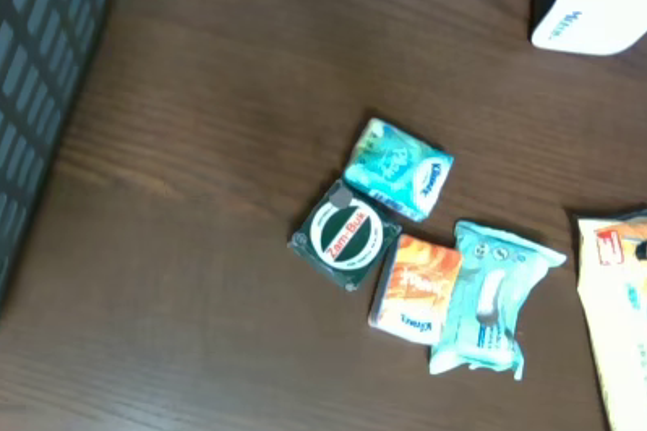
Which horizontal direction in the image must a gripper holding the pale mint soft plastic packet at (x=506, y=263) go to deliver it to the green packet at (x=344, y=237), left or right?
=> Left.
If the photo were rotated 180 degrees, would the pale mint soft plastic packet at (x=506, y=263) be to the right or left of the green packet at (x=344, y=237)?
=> Left.
